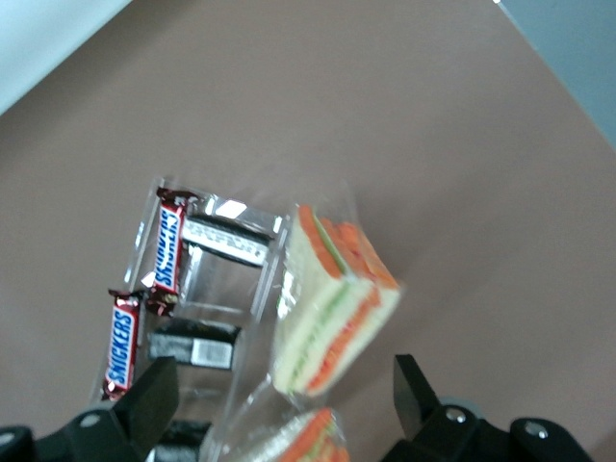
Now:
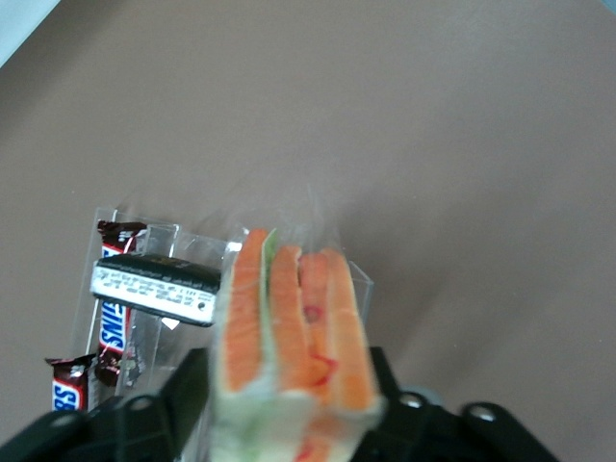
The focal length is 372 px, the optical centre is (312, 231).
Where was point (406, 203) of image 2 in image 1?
[392, 196]
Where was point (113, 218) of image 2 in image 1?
[162, 186]
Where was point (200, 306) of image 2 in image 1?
[256, 253]
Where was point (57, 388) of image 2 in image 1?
[117, 312]
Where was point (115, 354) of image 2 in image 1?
[164, 291]
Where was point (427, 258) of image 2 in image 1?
[404, 238]
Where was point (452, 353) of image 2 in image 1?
[415, 310]
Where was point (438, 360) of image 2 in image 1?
[404, 314]
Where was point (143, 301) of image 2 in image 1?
[218, 247]
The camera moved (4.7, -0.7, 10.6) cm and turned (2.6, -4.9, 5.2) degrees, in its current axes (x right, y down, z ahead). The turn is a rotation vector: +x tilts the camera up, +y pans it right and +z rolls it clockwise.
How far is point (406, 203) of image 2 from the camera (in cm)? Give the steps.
Match in image 1: (392, 196)
Lens distortion: small
With the camera's turn undone = (392, 196) rotated by (-2.6, 4.9, -5.2) degrees = (423, 204)
Shift in x = 423 - 406 = 17 px
Pixels from centre = 423 - 312 = 111 px
Depth = (focal length × move right - pixels from centre × move ahead) / shift = (372 × 4.7 - 111 × 10.6) / 17 = (1748.4 - 1176.6) / 17 = 571.8 / 17 = 33.6 cm
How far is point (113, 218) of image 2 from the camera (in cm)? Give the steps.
Match in image 1: (162, 186)
Lens distortion: small
With the camera's turn undone = (162, 186) rotated by (-2.6, 4.9, -5.2) degrees = (196, 216)
Shift in x = 196 - 113 = 83 px
Pixels from centre = 196 - 312 = -116 px
Depth = (focal length × move right - pixels from centre × move ahead) / shift = (372 × 4.7 - (-116) × 10.6) / 83 = (1748.4 - (-1229.6)) / 83 = 2978 / 83 = 35.9 cm
